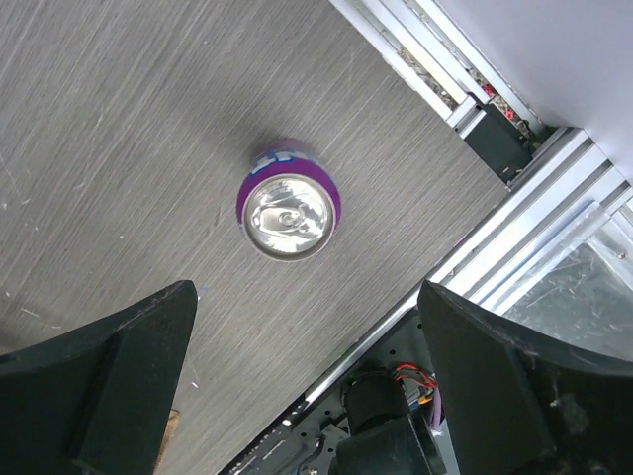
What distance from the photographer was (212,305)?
37.2cm

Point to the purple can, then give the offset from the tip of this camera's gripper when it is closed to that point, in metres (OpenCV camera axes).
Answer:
[290,211], offset (-0.010, -0.036, 0.077)

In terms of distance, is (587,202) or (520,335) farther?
(587,202)

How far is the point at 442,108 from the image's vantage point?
33.7cm

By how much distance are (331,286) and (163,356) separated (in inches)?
10.35

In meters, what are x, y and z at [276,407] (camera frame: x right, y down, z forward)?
(-0.038, 0.180, 0.423)

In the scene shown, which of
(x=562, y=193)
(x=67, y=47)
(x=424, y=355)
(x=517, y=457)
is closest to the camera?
(x=517, y=457)

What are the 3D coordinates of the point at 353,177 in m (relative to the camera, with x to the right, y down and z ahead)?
(0.037, -0.056, 0.336)

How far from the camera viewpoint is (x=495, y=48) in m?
0.310

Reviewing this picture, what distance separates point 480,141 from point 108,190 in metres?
0.327

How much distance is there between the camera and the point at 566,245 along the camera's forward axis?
37.4 centimetres

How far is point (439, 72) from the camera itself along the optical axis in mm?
331

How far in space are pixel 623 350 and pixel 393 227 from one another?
0.310 m

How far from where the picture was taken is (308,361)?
1.324ft

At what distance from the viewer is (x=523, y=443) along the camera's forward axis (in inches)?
3.00

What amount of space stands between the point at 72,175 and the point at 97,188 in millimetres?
21

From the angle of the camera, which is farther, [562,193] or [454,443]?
[562,193]

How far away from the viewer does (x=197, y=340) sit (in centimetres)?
38.5
